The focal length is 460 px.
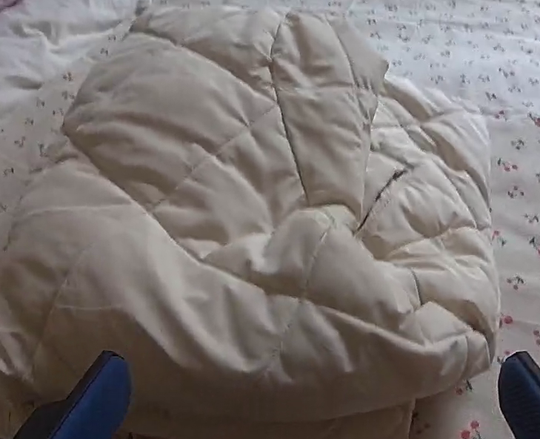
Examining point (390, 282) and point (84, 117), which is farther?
point (84, 117)

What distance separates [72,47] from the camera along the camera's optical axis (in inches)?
21.29

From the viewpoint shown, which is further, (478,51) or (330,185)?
(478,51)

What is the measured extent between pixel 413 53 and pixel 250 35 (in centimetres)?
30.3

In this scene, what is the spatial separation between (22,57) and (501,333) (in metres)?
0.573

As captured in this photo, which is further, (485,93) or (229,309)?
(485,93)

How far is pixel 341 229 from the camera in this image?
0.199 metres

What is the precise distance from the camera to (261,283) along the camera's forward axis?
19.4 centimetres

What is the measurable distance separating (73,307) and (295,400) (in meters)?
0.109

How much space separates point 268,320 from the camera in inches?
7.21

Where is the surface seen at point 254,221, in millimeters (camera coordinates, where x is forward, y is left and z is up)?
(232, 8, -1)

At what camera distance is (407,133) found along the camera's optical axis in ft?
1.085

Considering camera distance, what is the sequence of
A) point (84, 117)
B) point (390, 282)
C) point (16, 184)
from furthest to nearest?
1. point (16, 184)
2. point (84, 117)
3. point (390, 282)

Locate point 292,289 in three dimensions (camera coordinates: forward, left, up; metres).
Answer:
(0.188, -0.009, -0.029)

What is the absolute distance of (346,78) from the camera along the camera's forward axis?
0.882ft

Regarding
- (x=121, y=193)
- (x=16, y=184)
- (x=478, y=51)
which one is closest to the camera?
(x=121, y=193)

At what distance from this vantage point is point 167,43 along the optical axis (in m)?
0.297

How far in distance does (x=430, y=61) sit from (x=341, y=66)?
10.50 inches

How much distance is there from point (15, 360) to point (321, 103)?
224 mm

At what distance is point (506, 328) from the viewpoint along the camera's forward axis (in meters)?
0.269

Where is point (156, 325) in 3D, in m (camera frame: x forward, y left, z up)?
(0.183, 0.048, -0.044)

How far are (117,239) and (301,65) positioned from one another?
15.2 cm

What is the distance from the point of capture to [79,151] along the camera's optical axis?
264 mm
